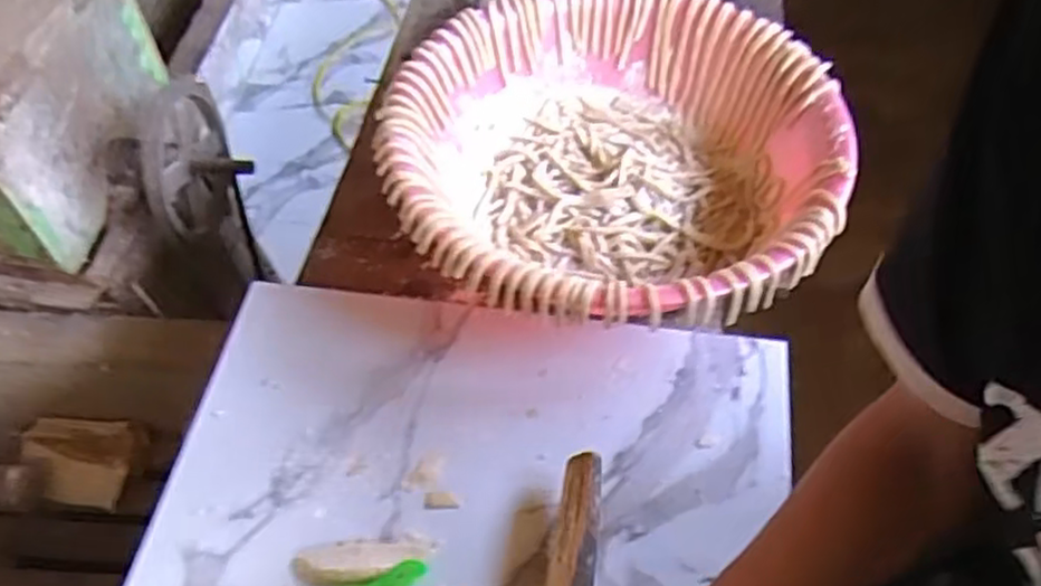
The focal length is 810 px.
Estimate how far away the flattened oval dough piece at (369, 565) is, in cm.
61.2
